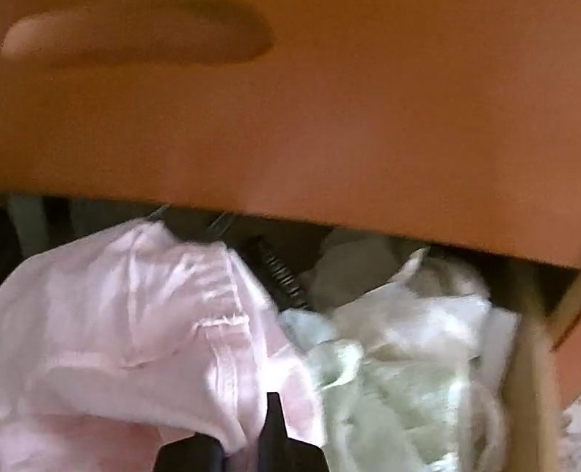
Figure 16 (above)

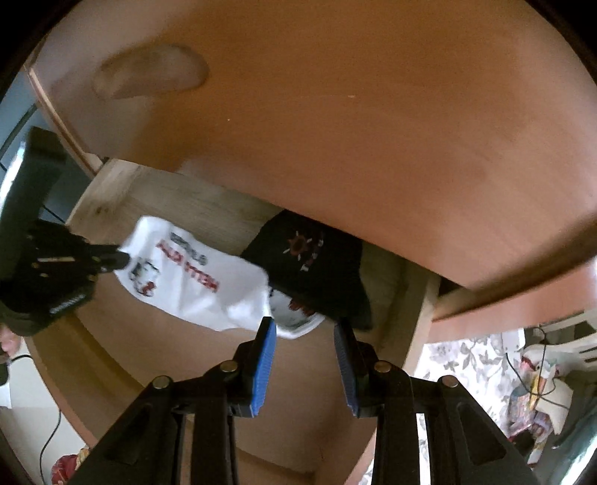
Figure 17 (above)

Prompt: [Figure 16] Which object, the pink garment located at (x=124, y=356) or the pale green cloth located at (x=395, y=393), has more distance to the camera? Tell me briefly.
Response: the pale green cloth

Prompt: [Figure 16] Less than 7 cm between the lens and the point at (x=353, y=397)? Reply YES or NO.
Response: NO

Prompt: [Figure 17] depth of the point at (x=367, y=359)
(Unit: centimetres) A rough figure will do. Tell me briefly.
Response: Close to 8 cm.

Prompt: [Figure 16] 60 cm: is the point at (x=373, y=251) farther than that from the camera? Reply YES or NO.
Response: NO

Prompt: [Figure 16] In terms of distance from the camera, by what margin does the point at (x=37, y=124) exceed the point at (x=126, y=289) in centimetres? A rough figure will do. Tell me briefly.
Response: I'd say 4 cm.

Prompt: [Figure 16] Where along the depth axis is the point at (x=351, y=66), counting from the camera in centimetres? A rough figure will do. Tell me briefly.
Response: Estimated at 13 cm.

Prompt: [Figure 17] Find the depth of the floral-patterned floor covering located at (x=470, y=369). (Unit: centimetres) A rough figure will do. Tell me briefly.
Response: About 32 cm from the camera.

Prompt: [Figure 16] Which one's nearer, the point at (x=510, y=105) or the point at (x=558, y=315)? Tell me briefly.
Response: Going with the point at (x=510, y=105).

